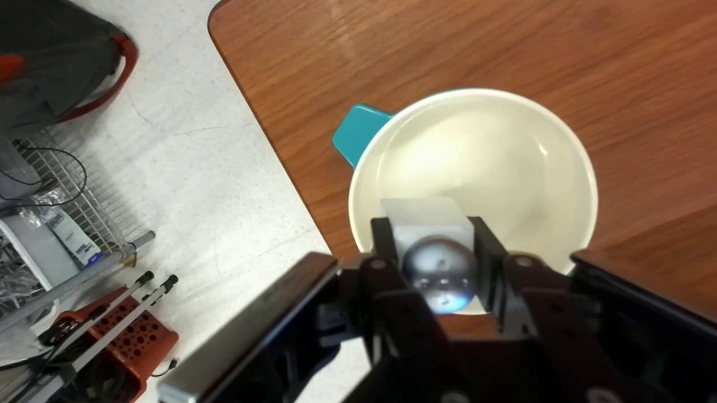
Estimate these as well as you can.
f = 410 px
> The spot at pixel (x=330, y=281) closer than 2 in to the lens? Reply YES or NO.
NO
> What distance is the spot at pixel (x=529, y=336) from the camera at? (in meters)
0.089 m
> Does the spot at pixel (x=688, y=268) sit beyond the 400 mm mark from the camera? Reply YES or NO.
NO
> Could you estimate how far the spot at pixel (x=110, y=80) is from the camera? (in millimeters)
1082 mm
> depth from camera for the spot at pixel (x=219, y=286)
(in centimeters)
123.0 cm
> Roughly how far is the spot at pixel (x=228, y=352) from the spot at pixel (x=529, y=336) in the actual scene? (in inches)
2.5 in
